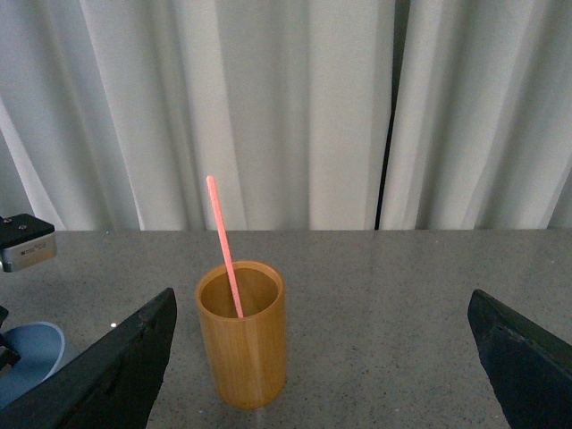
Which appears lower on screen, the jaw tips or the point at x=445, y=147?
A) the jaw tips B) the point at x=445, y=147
A)
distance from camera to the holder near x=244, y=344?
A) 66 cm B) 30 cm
B)
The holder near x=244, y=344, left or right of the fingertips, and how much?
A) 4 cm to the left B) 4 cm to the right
A)
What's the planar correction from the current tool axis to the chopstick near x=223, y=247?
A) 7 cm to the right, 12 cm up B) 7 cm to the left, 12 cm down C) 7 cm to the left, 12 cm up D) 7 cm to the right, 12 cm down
B)
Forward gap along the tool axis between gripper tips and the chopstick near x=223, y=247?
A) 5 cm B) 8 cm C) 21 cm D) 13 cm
C)
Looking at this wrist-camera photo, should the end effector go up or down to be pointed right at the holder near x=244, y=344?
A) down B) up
A)
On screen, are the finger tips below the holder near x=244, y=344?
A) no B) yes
A)
